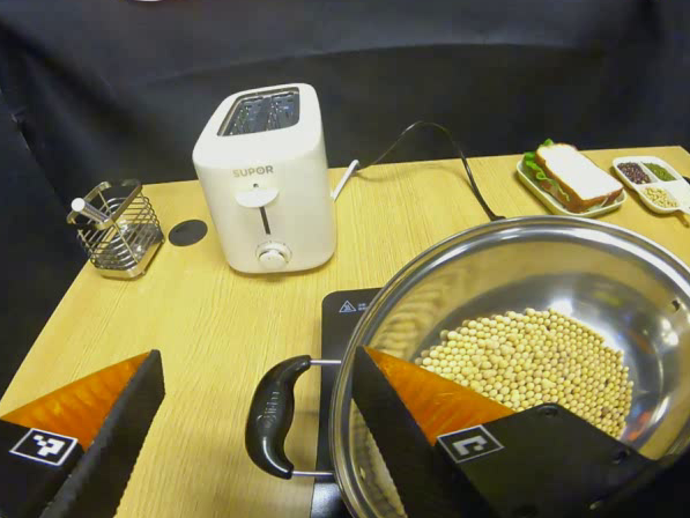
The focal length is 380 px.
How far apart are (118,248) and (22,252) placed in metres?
0.376

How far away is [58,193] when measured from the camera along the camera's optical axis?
1.911ft

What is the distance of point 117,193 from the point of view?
1.271ft

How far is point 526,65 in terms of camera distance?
1.708 feet

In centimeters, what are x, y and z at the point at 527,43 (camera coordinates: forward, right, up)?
(49.2, 35.4, 39.9)

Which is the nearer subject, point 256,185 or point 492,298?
point 492,298

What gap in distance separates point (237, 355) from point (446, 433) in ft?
0.855

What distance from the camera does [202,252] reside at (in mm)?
429

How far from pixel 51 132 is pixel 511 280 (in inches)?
29.98

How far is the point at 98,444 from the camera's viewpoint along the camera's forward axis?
0.242 ft

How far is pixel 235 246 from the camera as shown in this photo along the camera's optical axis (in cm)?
36.4

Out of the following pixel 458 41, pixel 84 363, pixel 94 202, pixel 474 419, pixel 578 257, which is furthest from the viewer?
pixel 458 41

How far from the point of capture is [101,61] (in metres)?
0.426

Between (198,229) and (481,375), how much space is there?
39.5cm

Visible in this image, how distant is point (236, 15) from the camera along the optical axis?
0.427m

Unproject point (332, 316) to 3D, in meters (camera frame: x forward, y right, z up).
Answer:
(0.299, -0.009, -0.053)

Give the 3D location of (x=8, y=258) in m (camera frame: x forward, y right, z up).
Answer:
(0.474, -0.608, -0.030)

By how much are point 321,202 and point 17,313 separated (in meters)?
0.644

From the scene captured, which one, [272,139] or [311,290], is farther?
[311,290]

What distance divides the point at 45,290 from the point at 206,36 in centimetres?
63.9

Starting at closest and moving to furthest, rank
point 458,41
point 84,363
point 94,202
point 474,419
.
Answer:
point 474,419 < point 84,363 < point 94,202 < point 458,41

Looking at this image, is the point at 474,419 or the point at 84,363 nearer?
the point at 474,419

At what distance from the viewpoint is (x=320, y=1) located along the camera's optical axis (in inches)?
16.94
